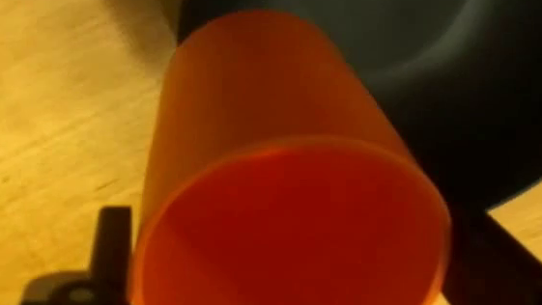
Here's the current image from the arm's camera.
Out of point [444, 292] and point [7, 189], the one further from the camera is point [7, 189].
The depth of point [361, 126] is 14.5 cm.
In camera coordinates, point [423, 17] has a depth of 31.3 cm.
The distance from the camera to point [369, 203] is 18.7 cm.
The z-distance from the camera to point [491, 143] is 30.7 cm.
Looking through the camera, point [434, 267] is about 16.1 cm away.
